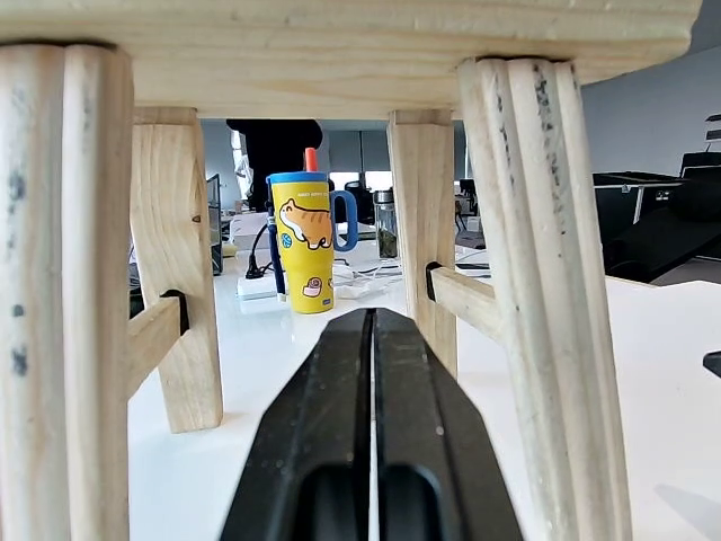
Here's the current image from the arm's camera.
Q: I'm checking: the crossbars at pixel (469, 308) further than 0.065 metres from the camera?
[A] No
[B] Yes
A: B
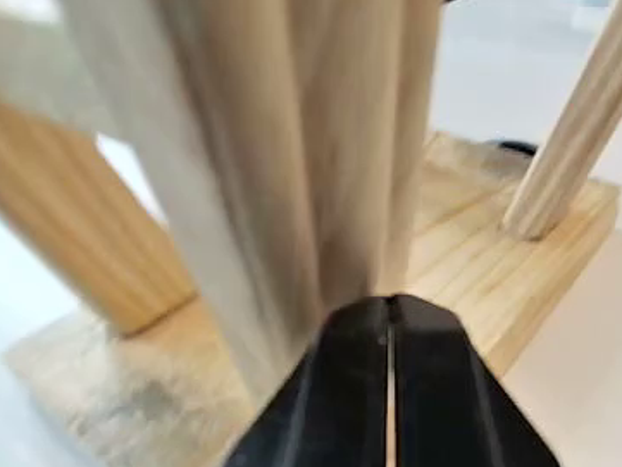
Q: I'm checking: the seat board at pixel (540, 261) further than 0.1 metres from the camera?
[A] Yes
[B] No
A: A
